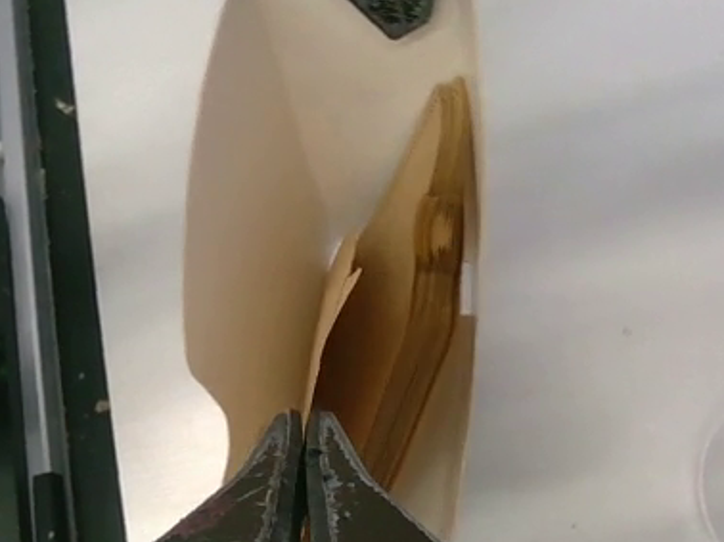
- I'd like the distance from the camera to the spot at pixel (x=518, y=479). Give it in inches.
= 11.4
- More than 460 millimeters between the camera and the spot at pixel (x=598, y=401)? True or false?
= False
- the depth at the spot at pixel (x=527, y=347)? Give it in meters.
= 0.312
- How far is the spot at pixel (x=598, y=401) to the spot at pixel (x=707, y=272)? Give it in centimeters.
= 7.4
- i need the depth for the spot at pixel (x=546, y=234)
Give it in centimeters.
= 33.4
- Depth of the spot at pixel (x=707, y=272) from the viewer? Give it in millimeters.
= 319
